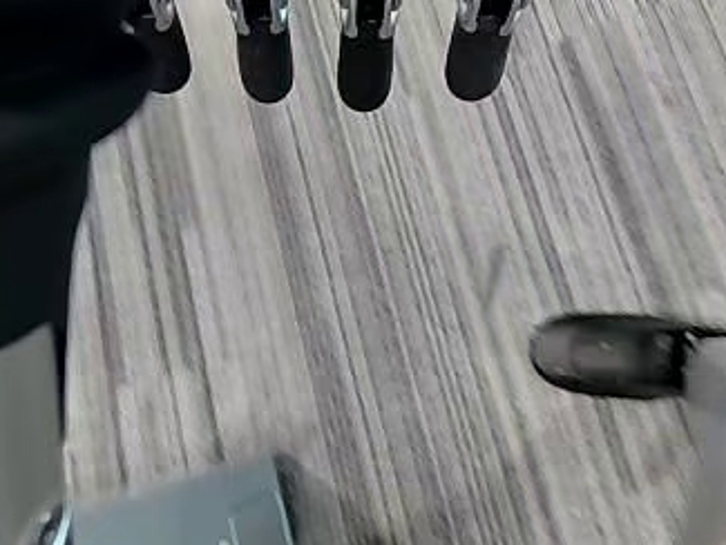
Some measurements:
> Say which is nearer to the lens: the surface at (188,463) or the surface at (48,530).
the surface at (48,530)
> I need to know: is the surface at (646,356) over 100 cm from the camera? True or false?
false
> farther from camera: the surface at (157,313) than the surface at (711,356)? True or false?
true
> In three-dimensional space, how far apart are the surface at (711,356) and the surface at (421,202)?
24.9 cm
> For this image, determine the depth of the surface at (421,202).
60.2 cm
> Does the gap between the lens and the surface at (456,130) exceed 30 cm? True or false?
true
